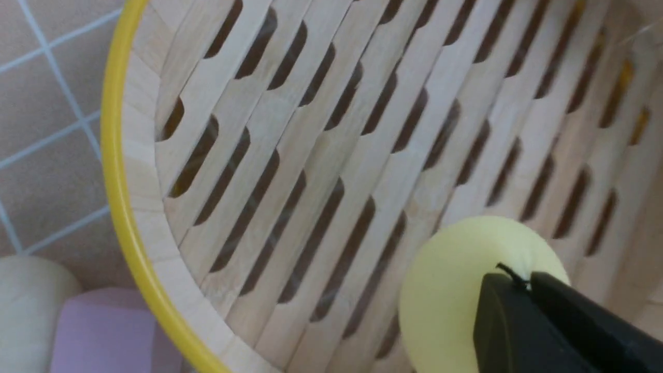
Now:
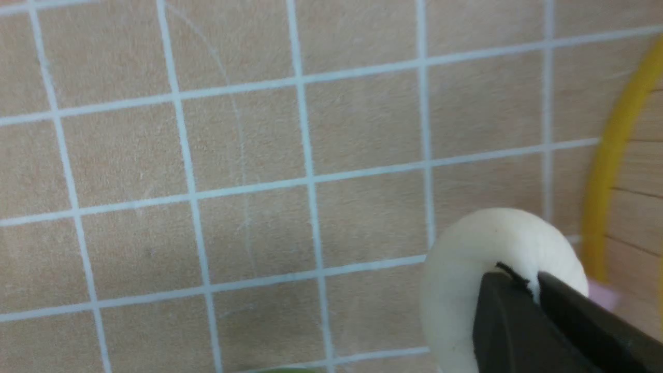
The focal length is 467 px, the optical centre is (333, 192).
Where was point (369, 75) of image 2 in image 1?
out of view
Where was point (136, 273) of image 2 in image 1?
out of view
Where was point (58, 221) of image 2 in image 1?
out of view
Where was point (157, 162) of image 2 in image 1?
out of view
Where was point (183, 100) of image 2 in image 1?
out of view
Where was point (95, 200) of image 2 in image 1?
out of view
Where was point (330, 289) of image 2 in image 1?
out of view
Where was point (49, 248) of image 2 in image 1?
out of view
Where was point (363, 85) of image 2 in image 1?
out of view
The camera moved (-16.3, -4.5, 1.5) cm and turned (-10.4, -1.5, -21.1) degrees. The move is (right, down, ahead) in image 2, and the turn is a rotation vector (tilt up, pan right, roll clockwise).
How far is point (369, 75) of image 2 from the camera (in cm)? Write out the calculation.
Same point in image 1: out of view, so can't triangulate
Depth by eye ≈ 18.2 cm
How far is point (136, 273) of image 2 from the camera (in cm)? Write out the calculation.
Same point in image 1: out of view, so can't triangulate
Depth by eye ≈ 19.6 cm
